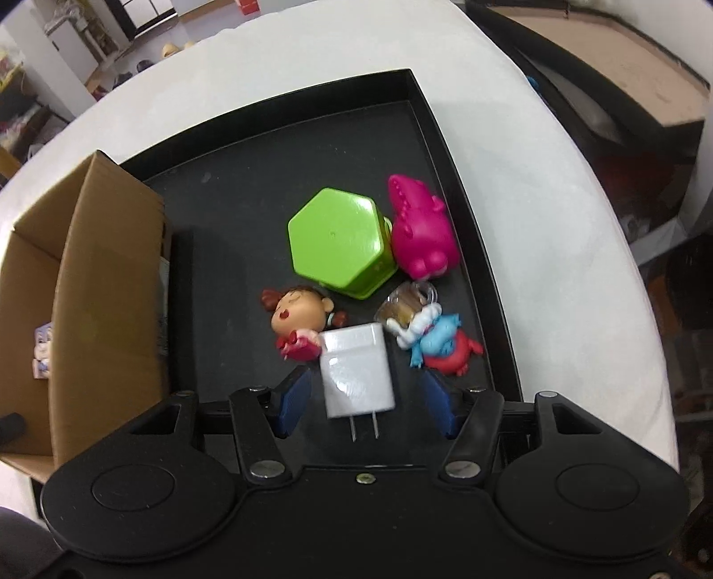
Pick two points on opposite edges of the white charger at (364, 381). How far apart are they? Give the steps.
Physical size ≈ 3.4 cm
Endpoints: (324, 388), (390, 378)
Size in pixels = √((390 - 324)² + (388 - 378)²) = 67 px
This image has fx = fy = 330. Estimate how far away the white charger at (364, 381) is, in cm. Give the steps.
Depth = focal length · physical size / size in pixels = 330 · 3.4 / 67 = 16.7 cm
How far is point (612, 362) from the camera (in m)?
0.15
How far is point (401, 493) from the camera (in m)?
0.05
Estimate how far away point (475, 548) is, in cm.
3.7
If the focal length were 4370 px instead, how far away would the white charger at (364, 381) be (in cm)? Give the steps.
Depth = focal length · physical size / size in pixels = 4370 · 3.4 / 67 = 221.8 cm
